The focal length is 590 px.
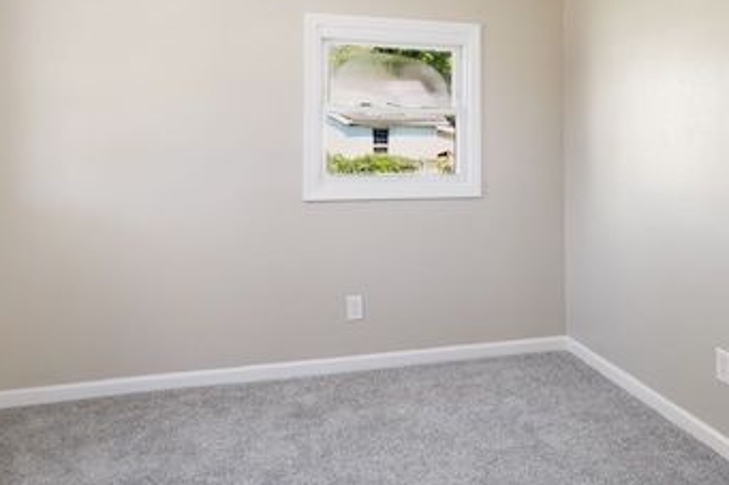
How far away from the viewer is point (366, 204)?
3.40 m

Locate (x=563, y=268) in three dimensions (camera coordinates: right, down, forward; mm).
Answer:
(1250, 158, 3605)

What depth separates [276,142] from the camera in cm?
326

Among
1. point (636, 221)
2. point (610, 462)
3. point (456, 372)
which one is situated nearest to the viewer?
point (610, 462)

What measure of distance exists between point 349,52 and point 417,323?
1612mm

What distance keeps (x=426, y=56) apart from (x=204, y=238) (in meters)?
1.60

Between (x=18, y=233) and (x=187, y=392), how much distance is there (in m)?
1.11

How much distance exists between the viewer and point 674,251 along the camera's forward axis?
2.55 meters

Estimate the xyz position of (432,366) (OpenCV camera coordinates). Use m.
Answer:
(0.41, 0.69, 3.48)

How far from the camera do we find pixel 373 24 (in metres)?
3.23

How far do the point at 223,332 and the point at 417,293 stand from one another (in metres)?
1.06

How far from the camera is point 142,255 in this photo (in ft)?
10.6

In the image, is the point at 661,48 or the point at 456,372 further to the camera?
the point at 456,372

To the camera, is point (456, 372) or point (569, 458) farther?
point (456, 372)

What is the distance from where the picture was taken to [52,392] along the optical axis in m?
3.26

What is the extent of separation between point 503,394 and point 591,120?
156 cm

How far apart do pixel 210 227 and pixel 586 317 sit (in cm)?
215

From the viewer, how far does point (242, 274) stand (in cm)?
333

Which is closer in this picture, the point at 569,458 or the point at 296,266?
the point at 569,458

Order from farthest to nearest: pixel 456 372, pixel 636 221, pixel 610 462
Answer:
pixel 456 372, pixel 636 221, pixel 610 462

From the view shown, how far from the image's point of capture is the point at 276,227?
10.9ft

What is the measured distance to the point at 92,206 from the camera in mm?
3155

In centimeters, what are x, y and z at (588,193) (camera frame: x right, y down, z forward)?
(130, -28, 325)
